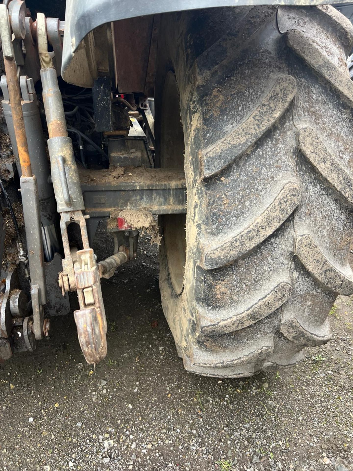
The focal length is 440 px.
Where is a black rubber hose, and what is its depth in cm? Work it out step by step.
Location: (87, 140)
Endpoints: (67, 124), (107, 156)
Size in pixels = sqrt((107 - 67)^2 + (156 - 124)^2) = 51 px
Actual size: about 21.6 cm
Distance = focal length * actual size / size in pixels = 440 * 21.6 / 51 = 186.4 cm
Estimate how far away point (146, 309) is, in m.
2.05
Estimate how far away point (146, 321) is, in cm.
197.7
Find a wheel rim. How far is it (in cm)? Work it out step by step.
Location: (173, 161)
Endpoints: (170, 70), (177, 293)
Size in pixels = sqrt((177 - 170)^2 + (293 - 70)^2) = 223 px
Actual size: about 96.0 cm
Distance = focal length * actual size / size in pixels = 440 * 96.0 / 223 = 189.4 cm
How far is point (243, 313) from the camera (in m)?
1.19
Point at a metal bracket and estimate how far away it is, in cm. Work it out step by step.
Location: (90, 308)
Endpoints: (84, 249), (95, 362)
Size in pixels = sqrt((95 - 84)^2 + (362 - 249)^2) = 114 px
Actual size: about 31.2 cm
Distance = focal length * actual size / size in pixels = 440 * 31.2 / 114 = 120.4 cm
